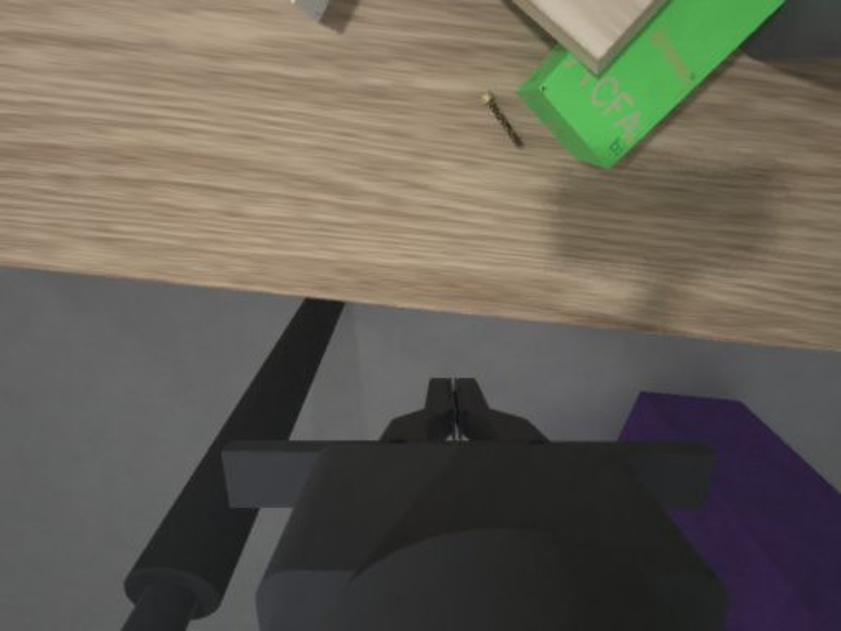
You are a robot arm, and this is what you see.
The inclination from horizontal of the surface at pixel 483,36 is 0 degrees.
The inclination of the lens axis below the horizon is 62 degrees.
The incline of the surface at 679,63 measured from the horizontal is 0 degrees.
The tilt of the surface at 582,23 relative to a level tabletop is 29 degrees.
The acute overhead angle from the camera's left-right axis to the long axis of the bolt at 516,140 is 49 degrees.
